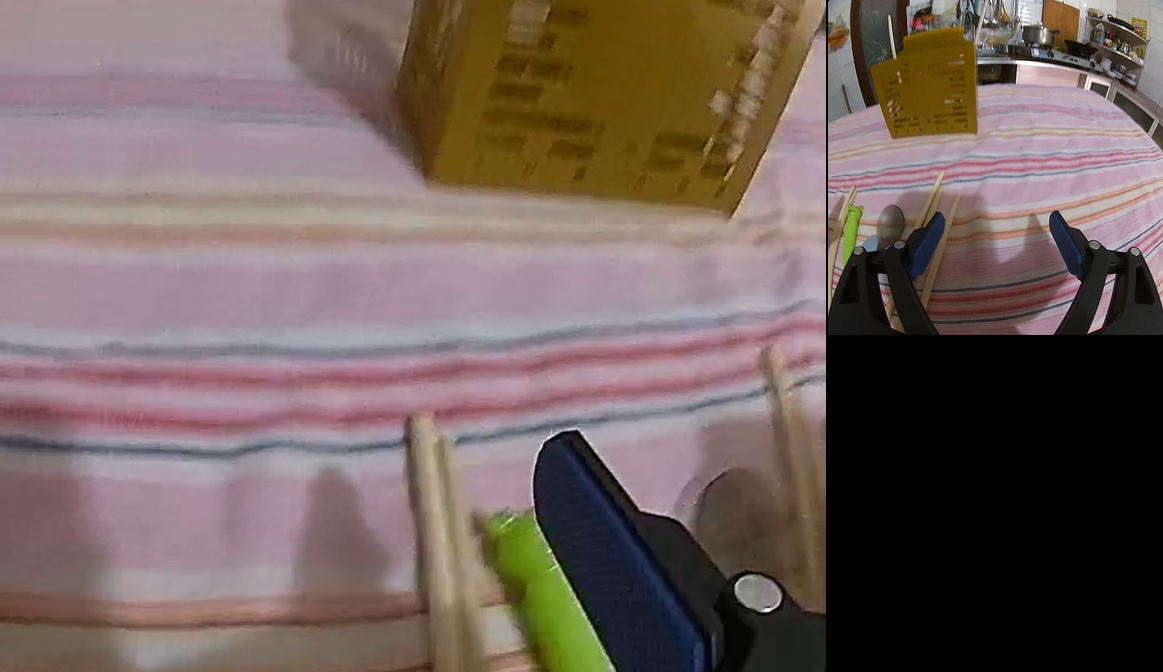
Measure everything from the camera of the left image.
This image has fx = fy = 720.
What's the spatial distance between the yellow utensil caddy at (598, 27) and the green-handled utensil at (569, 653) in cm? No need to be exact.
19cm
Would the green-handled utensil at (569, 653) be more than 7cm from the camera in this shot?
yes
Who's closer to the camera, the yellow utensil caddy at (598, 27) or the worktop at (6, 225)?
the worktop
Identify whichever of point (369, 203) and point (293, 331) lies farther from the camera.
point (369, 203)
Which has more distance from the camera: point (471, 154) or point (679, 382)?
point (471, 154)
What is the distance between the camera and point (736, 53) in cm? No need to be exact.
24cm
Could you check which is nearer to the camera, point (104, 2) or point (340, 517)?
point (340, 517)
